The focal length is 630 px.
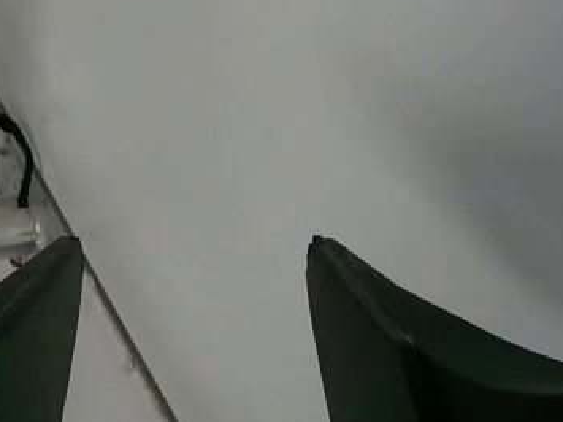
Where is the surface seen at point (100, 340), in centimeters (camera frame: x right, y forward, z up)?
(-16.4, 56.0, -11.7)

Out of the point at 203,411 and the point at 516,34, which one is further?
the point at 203,411

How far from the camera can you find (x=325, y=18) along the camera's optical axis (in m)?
0.307

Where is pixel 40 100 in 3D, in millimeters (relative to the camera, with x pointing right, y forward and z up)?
(-243, 599, 111)

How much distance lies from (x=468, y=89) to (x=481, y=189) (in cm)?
4.1

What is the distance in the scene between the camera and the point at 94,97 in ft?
1.663

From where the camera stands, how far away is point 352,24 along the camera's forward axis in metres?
0.295

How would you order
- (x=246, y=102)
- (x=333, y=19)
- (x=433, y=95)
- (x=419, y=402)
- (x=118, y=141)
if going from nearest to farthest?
(x=419, y=402), (x=433, y=95), (x=333, y=19), (x=246, y=102), (x=118, y=141)

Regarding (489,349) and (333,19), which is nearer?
(489,349)

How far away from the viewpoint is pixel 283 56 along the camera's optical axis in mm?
333

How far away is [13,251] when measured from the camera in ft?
2.033

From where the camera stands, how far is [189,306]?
44.4cm

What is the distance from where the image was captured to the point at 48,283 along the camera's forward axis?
0.365ft

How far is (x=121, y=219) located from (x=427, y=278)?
0.952 feet

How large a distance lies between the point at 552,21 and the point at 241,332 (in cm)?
25.5

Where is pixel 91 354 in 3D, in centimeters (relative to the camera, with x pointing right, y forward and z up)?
(-17.9, 58.1, -13.5)

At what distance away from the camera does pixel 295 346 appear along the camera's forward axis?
364 millimetres

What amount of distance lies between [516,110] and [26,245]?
0.522m

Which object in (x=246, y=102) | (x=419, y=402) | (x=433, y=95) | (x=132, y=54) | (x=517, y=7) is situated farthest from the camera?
(x=132, y=54)

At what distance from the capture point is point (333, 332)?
126mm

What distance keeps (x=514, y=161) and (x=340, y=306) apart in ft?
0.515

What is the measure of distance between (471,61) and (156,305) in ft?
1.024
